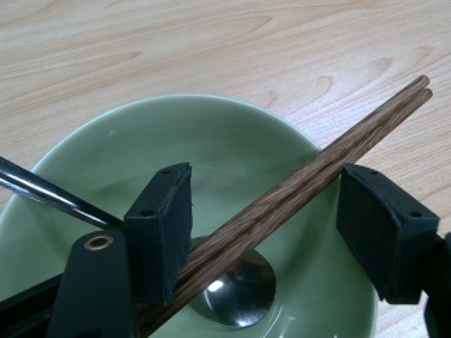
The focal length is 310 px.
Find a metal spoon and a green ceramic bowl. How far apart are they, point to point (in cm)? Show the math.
Metal spoon: pixel (234, 302), depth ≈ 12.8 cm
Green ceramic bowl: pixel (244, 149), depth ≈ 13.0 cm
Gap in the image plane ≈ 6.4 cm
Depth gap = 13.0 - 12.8 = 0.2 cm
Distance = √(gap in the image plane² + depth gap²) = √(6.4² + 0.2²) = 6.4 cm
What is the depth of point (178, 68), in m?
0.202
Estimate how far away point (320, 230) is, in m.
0.124
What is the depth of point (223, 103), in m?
0.115
